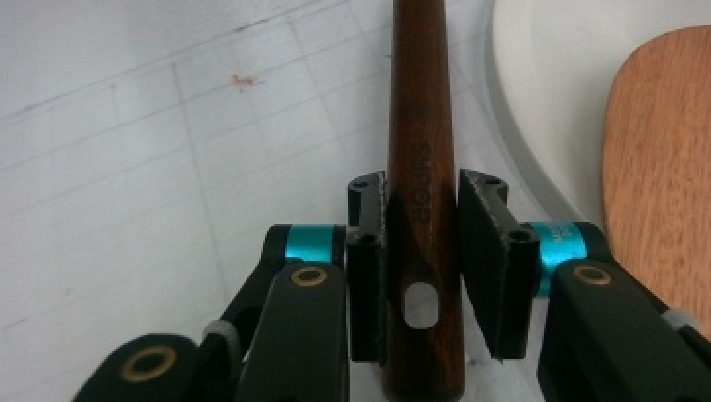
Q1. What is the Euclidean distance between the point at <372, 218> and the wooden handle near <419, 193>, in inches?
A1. The distance is about 0.8 inches.

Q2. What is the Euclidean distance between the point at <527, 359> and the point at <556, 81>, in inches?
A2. The distance is about 3.2 inches.

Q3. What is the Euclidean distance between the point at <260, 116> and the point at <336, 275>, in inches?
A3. The distance is about 3.9 inches.

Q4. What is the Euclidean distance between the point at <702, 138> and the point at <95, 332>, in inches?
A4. The distance is about 6.7 inches.

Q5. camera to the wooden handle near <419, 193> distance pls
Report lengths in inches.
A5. Estimated at 3.7 inches.

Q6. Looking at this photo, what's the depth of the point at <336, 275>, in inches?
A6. The camera is 2.6 inches from the point at <336, 275>.

